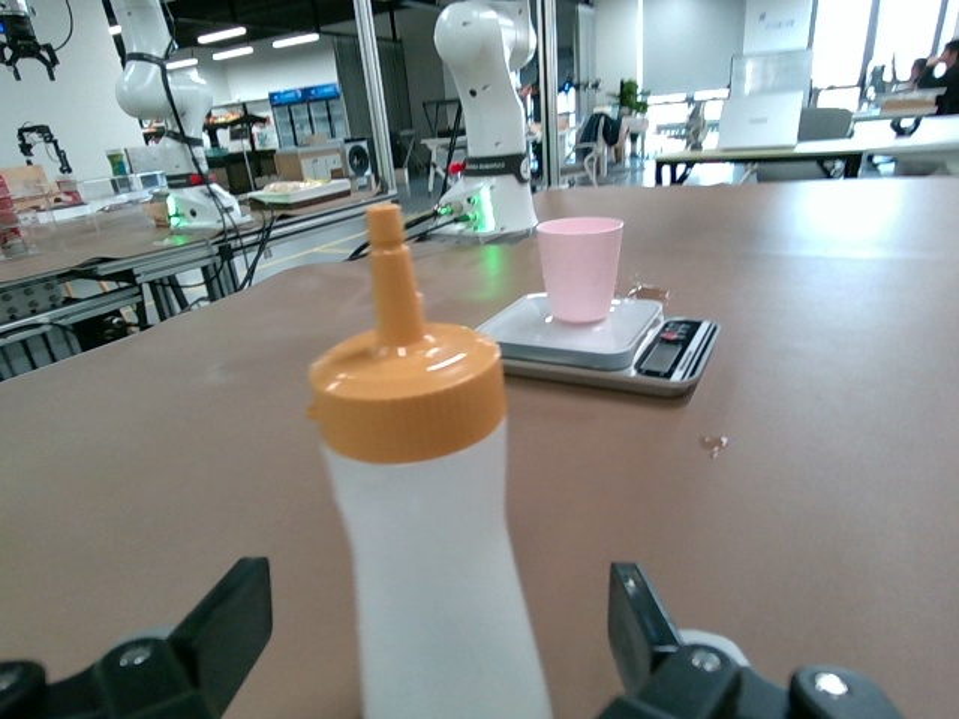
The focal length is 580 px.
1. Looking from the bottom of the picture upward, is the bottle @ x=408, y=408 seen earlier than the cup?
Yes
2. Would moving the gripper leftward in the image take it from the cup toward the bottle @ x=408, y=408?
Yes
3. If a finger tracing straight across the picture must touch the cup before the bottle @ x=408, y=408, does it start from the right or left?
Right
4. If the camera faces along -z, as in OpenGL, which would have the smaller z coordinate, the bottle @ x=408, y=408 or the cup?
The cup
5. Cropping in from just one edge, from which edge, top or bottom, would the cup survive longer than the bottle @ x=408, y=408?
Bottom
